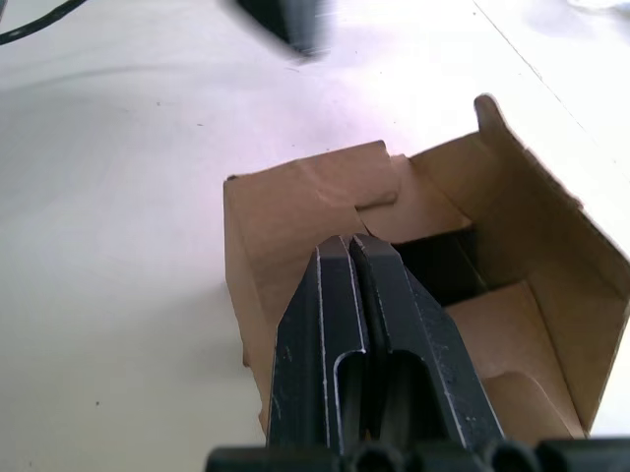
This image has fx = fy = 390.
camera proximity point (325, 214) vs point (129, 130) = Point (325, 214).
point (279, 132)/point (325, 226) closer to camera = Point (325, 226).
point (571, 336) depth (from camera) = 9.0cm.
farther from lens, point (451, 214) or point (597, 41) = Point (597, 41).
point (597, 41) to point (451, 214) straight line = 32.0cm.
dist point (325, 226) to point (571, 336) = 6.6cm.
